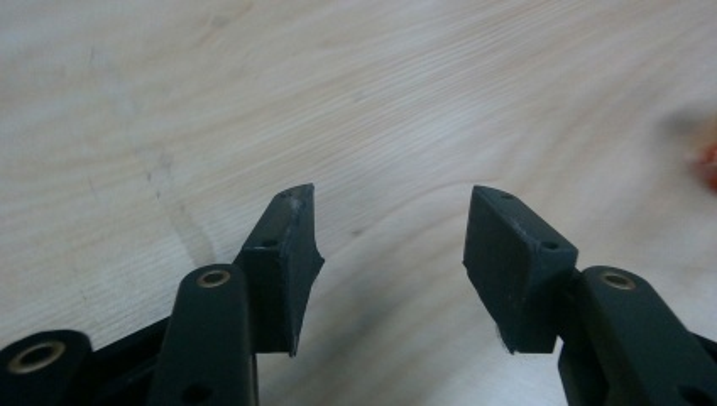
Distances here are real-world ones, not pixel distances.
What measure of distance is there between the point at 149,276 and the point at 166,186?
38mm

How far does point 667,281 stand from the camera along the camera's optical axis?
0.139 meters

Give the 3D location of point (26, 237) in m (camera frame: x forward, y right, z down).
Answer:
(0.137, -0.125, 0.013)

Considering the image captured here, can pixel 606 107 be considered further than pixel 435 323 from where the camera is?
Yes

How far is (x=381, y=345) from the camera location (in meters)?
0.125

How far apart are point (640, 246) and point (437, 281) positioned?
0.085 metres

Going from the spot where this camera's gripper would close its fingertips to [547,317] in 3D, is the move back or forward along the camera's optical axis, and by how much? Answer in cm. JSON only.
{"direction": "back", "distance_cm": 3.5}

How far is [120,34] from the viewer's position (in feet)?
0.620

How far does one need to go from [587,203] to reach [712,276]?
0.051 meters

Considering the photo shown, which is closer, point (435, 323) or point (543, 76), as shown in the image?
point (435, 323)

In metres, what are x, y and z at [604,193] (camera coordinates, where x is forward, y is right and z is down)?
(0.156, 0.106, -0.004)

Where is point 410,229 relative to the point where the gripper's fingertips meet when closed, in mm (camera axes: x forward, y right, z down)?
(33, 10, 4)

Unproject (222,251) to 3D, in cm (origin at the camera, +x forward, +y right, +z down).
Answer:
(13.8, -5.1, 1.8)

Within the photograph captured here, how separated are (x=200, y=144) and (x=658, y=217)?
0.648 feet

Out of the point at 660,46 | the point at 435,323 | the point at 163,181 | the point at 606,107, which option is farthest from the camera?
the point at 660,46

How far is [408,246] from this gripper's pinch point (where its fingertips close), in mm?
33

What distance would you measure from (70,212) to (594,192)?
0.216 metres

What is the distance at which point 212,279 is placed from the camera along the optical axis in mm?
71

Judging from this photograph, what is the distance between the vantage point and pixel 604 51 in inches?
7.80

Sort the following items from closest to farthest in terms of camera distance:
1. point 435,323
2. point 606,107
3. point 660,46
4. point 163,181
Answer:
point 435,323 → point 163,181 → point 606,107 → point 660,46

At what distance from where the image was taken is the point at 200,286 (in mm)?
68

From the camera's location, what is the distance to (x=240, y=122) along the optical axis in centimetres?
16.6

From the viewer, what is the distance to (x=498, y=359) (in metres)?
0.124

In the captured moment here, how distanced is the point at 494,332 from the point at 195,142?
0.143 m

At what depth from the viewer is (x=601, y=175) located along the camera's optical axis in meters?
0.161

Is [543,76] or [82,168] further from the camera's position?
[543,76]

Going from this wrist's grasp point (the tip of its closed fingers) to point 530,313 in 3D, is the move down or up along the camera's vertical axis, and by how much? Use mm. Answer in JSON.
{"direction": "down", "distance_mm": 17}
